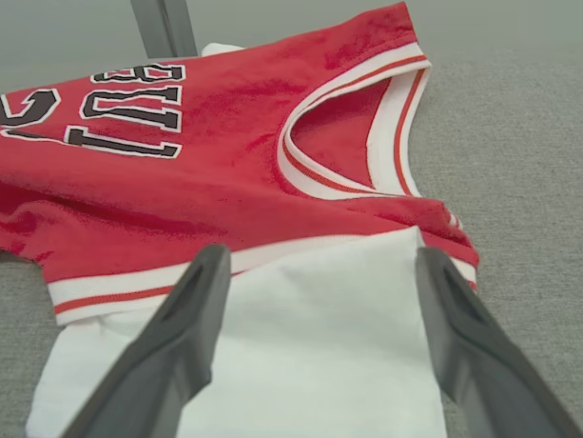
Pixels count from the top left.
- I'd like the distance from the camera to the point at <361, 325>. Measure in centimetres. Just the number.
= 16.4
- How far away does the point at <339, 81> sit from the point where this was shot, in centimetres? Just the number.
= 27.9
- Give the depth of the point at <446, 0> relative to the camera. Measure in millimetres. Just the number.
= 643
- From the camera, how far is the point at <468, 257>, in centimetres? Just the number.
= 17.9
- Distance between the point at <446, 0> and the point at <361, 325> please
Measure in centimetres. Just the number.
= 61.9
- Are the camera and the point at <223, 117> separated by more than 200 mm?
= yes
